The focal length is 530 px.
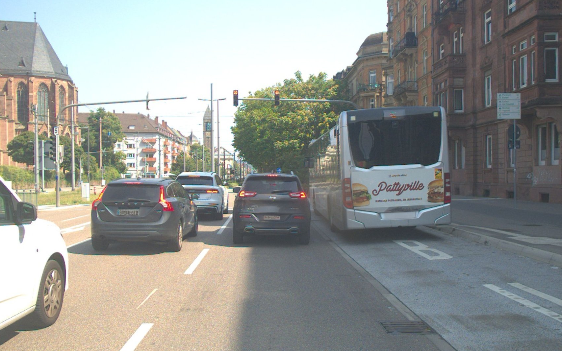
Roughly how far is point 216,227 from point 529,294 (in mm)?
10814

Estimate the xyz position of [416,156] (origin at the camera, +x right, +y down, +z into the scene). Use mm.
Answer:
(3105, -412, 12229)

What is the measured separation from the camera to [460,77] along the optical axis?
34341 mm

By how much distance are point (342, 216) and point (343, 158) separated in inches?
51.3

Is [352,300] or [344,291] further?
[344,291]

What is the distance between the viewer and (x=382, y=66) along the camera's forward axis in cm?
6680

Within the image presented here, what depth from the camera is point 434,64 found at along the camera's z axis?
3694 cm

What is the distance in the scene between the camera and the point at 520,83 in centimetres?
2518

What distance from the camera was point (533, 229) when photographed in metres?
13.2

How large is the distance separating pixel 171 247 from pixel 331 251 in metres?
3.38

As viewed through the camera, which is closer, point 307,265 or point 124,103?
point 307,265

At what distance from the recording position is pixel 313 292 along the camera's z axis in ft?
23.7

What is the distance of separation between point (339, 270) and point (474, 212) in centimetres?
1292

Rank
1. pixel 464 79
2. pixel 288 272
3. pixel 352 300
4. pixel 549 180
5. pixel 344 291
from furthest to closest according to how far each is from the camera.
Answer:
pixel 464 79 → pixel 549 180 → pixel 288 272 → pixel 344 291 → pixel 352 300

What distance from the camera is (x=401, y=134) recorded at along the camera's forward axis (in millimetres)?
12235

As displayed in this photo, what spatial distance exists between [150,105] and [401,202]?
65.8 feet

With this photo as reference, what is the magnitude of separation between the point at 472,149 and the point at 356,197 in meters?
23.6

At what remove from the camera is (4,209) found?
4.60m

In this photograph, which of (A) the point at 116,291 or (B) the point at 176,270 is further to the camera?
(B) the point at 176,270

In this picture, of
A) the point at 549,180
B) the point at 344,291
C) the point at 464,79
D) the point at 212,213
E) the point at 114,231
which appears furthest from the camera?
the point at 464,79

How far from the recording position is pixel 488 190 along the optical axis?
3201cm

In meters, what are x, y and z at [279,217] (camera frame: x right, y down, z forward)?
(-0.03, 0.89, 11.93)

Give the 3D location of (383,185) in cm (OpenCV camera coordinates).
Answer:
(234, 21, 1218)
